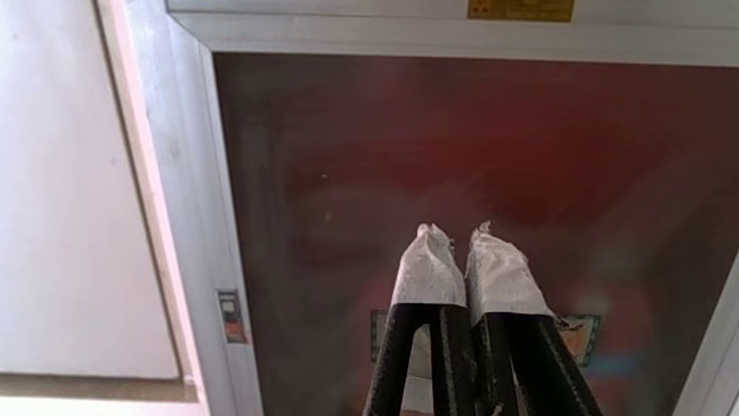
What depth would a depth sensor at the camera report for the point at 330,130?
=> 73.4 centimetres
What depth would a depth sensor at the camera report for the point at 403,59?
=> 68.6 centimetres
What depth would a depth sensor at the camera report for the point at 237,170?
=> 76.9 centimetres
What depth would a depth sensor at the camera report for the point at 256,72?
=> 70.4 centimetres
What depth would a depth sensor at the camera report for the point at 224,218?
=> 80.0 centimetres
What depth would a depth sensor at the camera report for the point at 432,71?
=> 69.0 centimetres
